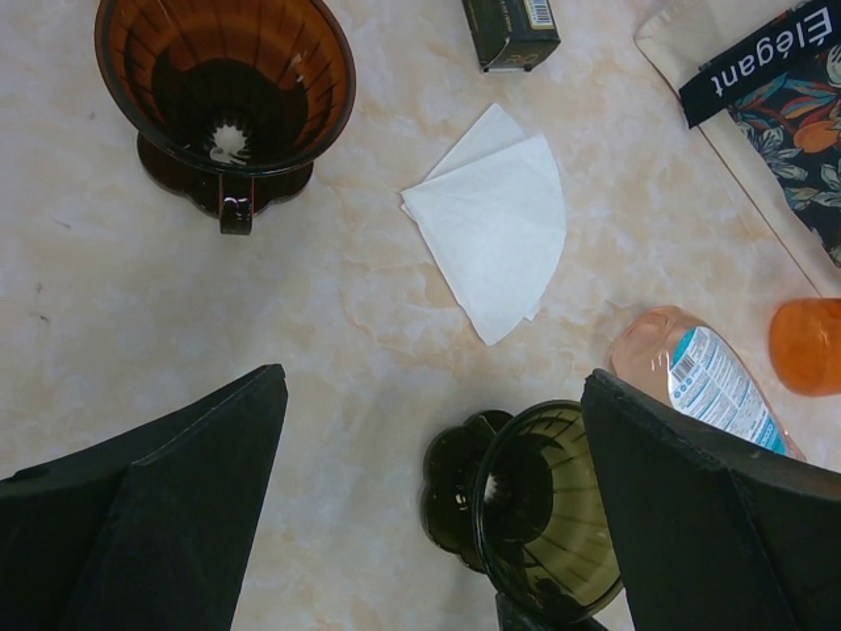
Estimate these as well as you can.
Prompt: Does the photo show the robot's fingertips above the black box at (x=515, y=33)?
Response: No.

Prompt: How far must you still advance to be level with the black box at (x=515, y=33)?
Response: 27.7 centimeters forward.

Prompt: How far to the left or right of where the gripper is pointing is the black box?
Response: That's 5.5 centimeters right.

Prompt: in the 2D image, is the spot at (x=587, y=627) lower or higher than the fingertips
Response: In the 2D image, the spot at (x=587, y=627) appears lower than the fingertips.

